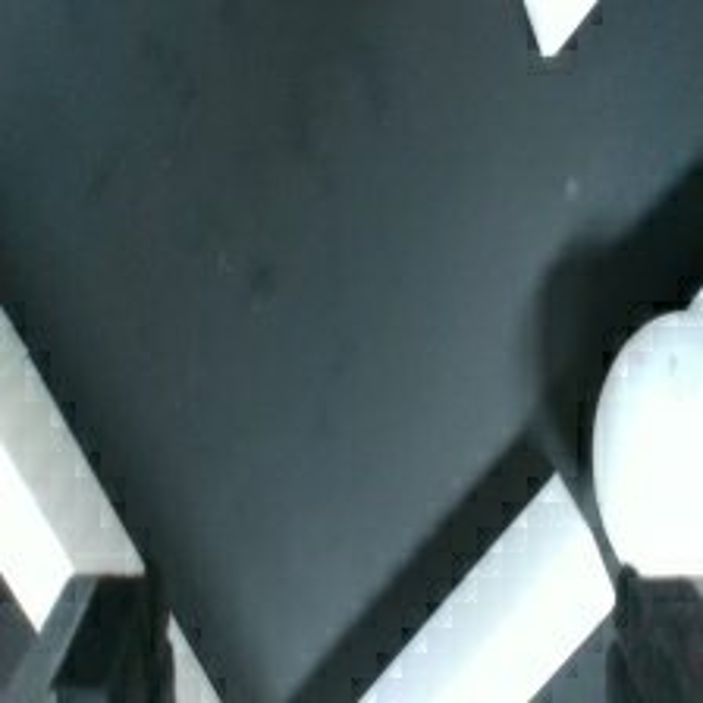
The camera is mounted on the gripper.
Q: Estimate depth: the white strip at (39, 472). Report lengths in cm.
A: 17.9
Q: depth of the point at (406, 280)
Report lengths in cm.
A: 19.4
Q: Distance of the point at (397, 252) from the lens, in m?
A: 0.192
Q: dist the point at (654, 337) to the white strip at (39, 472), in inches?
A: 8.7
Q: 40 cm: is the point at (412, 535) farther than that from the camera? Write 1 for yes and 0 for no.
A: 0
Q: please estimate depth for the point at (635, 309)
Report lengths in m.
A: 0.200
